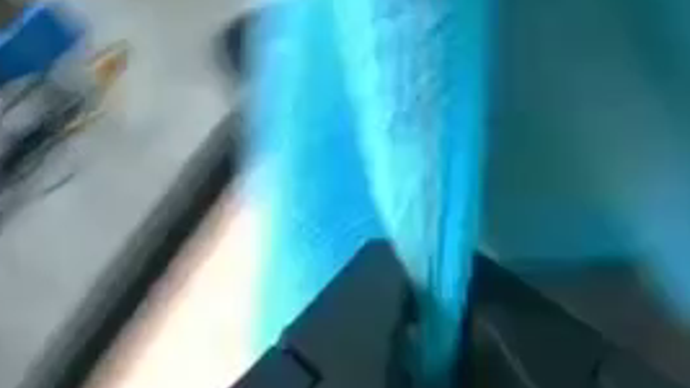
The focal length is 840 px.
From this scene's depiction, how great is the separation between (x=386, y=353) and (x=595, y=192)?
7.8 cm

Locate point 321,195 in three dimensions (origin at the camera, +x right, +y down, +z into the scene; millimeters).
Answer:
(-4, 0, 129)

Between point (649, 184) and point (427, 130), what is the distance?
58mm

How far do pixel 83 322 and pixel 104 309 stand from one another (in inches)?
0.44

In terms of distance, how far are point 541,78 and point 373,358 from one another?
0.246 feet

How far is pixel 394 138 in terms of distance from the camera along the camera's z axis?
0.101 meters

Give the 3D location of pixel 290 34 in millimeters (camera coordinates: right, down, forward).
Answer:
(-9, -25, 130)

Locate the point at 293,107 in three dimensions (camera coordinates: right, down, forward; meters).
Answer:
(-0.008, -0.014, 0.130)

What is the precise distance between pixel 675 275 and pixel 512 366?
0.083 m

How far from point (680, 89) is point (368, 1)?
0.190ft

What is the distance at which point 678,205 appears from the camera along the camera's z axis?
0.456 ft

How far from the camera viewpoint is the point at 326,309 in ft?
0.276

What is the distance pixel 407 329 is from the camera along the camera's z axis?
95 millimetres

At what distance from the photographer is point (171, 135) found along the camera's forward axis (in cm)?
259.6

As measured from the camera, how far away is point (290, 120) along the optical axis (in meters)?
0.131

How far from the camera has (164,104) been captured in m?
2.788

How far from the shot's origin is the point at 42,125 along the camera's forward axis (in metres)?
3.060

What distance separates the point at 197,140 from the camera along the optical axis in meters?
2.496
